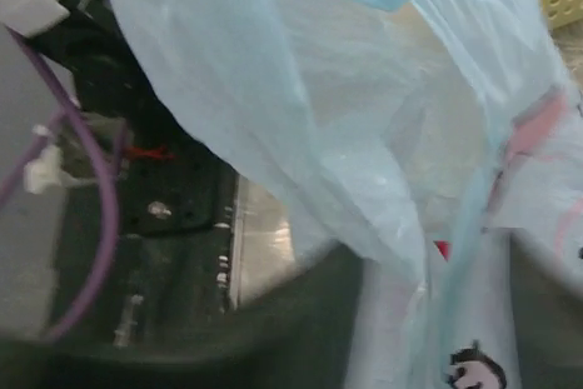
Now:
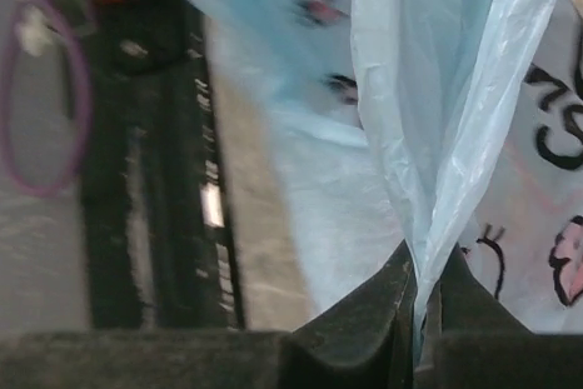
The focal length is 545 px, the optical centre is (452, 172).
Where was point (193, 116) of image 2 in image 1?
[206, 293]
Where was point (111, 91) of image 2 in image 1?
[116, 249]
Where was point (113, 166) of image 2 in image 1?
[93, 335]
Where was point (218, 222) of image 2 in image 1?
out of view
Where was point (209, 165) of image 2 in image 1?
hidden
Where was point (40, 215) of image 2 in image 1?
out of view
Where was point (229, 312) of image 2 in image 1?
out of view
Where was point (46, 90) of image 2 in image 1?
[36, 234]
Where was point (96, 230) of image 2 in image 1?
out of view
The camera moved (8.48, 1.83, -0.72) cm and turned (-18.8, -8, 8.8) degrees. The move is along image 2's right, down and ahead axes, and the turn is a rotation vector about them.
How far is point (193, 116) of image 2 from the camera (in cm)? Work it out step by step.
Match in image 1: (206, 293)
Lens distortion: small
Corrected for the turn = (206, 293) rotated by (18.8, 8, -8.8) degrees = (304, 139)
Parallax in x = 304 - 193 = 111 px
Pixels from centre = 304 - 452 = -148 px
Depth = (focal length · move right - pixels from centre · move ahead) / parallax = (545 · 8.48 - (-148) · (-0.72)) / 111 = (4621.6 - 106.56) / 111 = 4515.04 / 111 = 40.7 cm
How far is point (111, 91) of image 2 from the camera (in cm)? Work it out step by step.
Match in image 1: (116, 249)
Lens distortion: small
Corrected for the turn = (116, 249) rotated by (18.8, 8, -8.8) degrees = (216, 111)
Parallax in x = 216 - 111 = 105 px
Pixels from centre = 216 - 452 = -236 px
Depth = (focal length · move right - pixels from centre · move ahead) / parallax = (545 · 8.48 - (-236) · (-0.72)) / 105 = (4621.6 - 169.92) / 105 = 4451.68 / 105 = 42.4 cm
